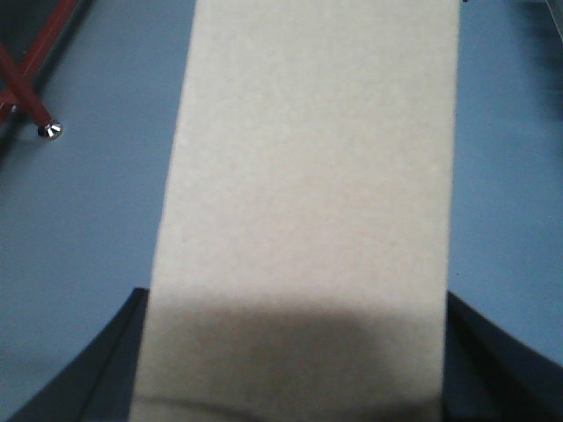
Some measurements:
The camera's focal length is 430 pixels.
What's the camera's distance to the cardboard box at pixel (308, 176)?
3.3 inches
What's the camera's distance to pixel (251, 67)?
3.5 inches
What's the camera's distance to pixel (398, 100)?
3.4 inches
